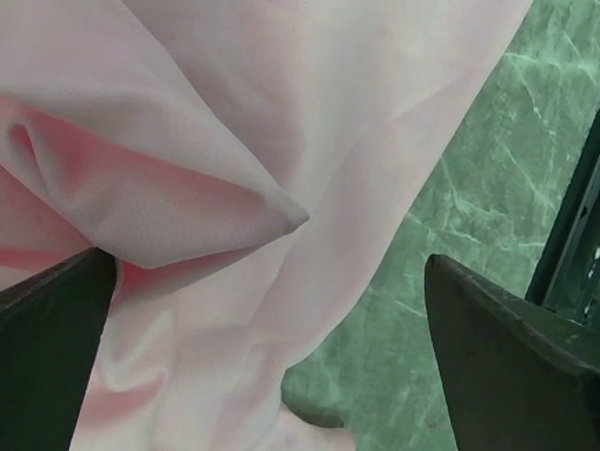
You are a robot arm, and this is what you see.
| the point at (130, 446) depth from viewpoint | 20 centimeters |
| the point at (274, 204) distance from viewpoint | 16 centimeters |
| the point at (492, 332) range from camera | 10 centimeters |
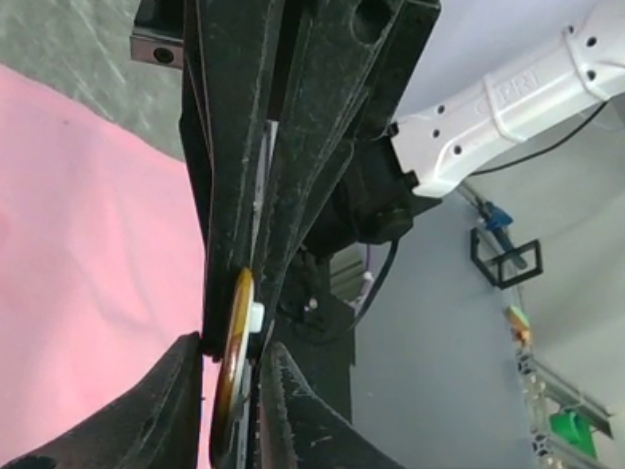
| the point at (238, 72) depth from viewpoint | 13 centimeters |
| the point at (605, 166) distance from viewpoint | 111 centimeters |
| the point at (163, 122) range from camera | 55 centimeters |
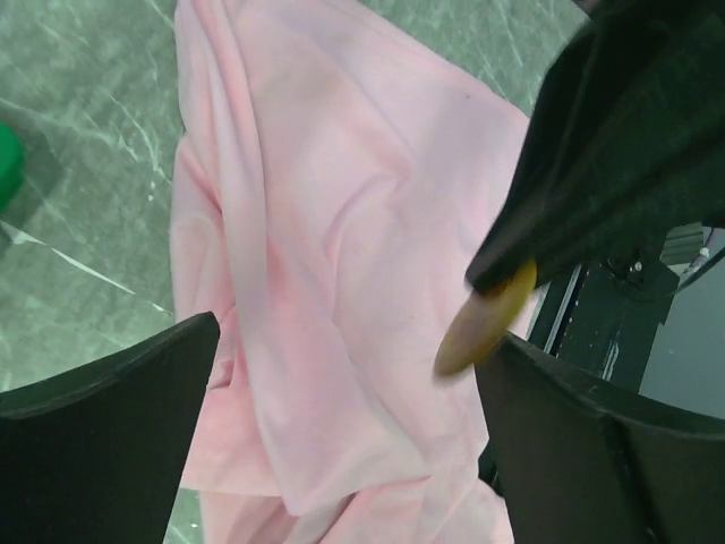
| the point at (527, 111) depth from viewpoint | 48 centimeters |
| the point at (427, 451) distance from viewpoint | 39 centimeters |
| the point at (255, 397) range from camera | 29 centimeters |
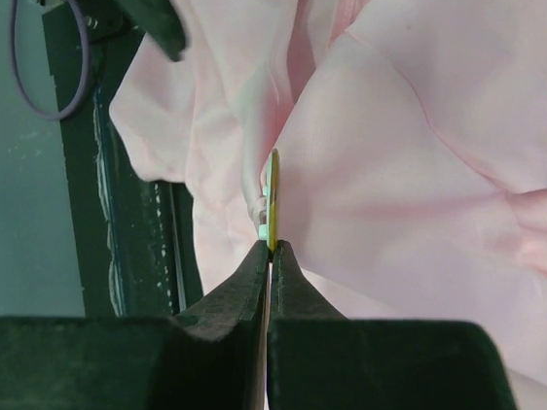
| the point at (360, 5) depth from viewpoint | 27 centimeters |
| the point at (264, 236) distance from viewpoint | 14 centimeters |
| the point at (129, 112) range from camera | 34 centimeters |
